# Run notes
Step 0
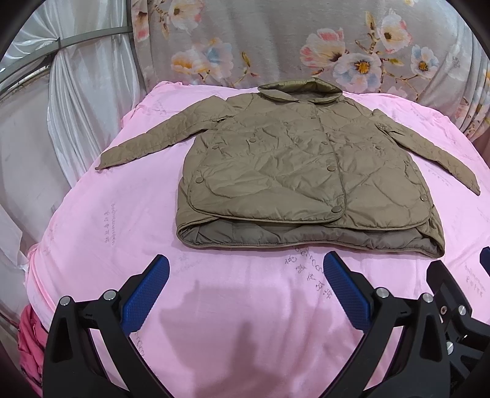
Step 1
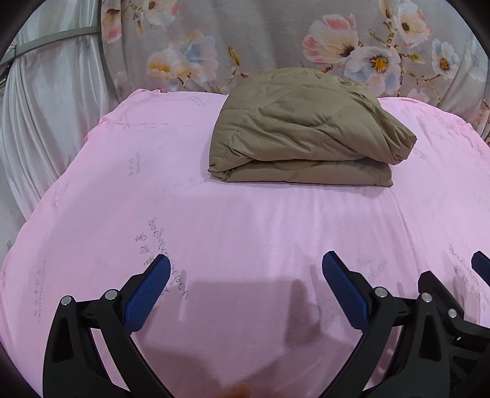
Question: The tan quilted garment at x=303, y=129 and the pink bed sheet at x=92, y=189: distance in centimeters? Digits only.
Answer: 35.8

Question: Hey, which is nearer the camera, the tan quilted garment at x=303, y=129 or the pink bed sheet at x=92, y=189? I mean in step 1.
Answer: tan quilted garment

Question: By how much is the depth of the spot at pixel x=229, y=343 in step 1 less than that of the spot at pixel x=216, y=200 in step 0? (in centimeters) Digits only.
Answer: 16.4

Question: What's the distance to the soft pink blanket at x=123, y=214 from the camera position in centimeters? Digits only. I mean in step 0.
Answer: 30.3

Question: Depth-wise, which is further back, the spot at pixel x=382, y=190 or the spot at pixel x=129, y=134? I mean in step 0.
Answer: spot at pixel x=129, y=134

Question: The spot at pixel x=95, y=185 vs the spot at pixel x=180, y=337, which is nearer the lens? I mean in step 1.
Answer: spot at pixel x=180, y=337

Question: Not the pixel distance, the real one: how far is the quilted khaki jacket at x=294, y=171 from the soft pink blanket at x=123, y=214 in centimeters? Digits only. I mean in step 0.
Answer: 31.7

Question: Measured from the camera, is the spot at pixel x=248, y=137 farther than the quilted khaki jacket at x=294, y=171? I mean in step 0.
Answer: Yes

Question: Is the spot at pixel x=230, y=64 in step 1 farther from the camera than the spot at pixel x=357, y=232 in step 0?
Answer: Yes

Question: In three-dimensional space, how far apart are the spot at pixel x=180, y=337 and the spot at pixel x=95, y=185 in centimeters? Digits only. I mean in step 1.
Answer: 32.0

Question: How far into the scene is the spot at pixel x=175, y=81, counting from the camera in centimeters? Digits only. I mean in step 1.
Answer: 55.0

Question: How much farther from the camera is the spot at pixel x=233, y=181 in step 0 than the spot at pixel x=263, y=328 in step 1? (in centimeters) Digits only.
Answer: 18.9

